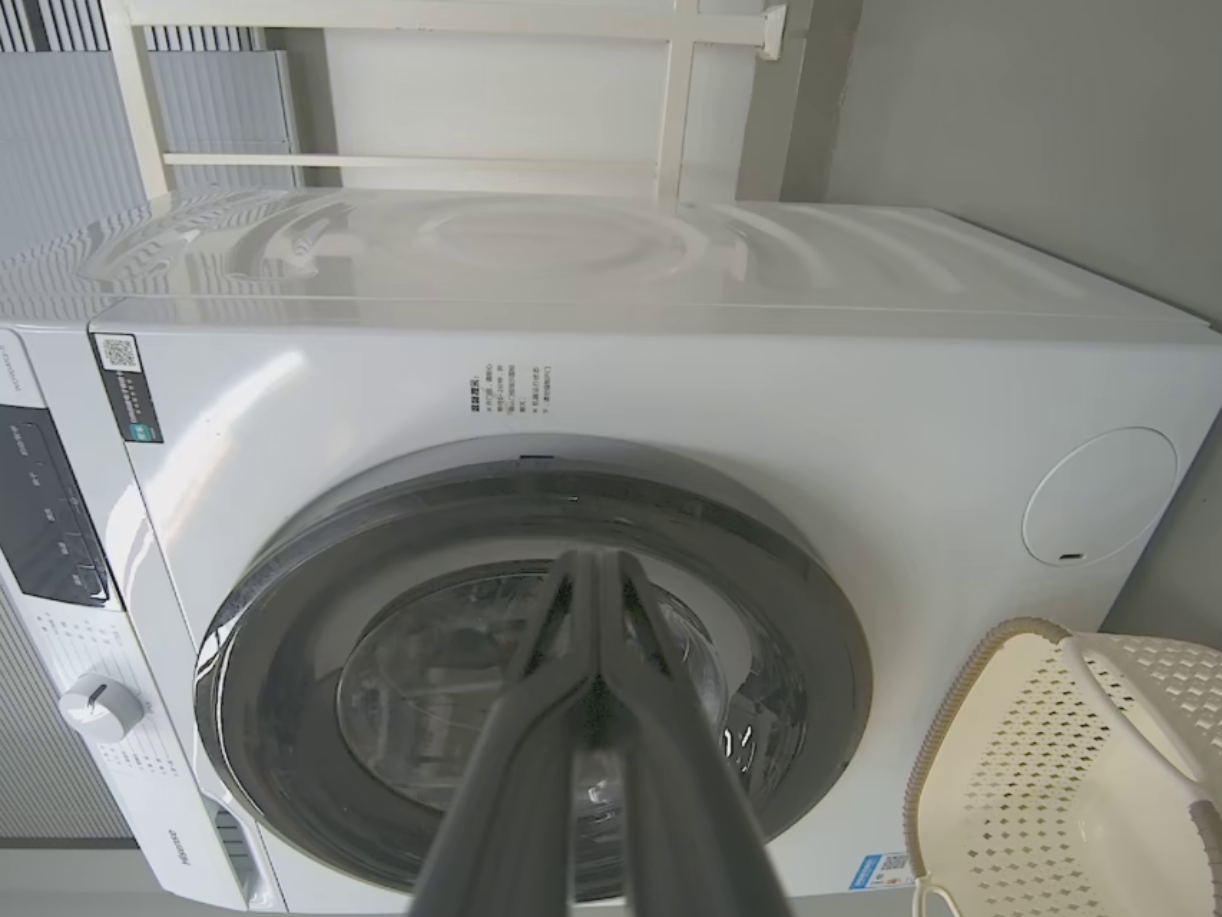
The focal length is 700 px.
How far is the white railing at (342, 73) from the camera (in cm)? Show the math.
True size ≈ 78.4 cm
Endpoints: (118, 73), (691, 73)
Size in the image = 691 - 118 = 573 px
Distance = focal length × true size / size in the image = 700 × 78.4 / 573 = 95.8 cm
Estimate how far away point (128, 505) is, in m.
0.419
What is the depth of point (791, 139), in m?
0.967
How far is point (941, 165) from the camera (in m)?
0.747
